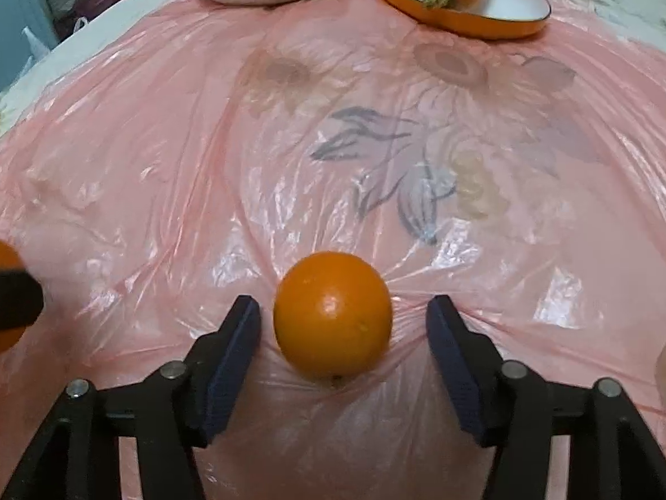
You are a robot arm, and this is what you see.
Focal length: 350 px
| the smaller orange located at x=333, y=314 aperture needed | 4 cm. |
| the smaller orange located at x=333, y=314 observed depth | 10 cm. |
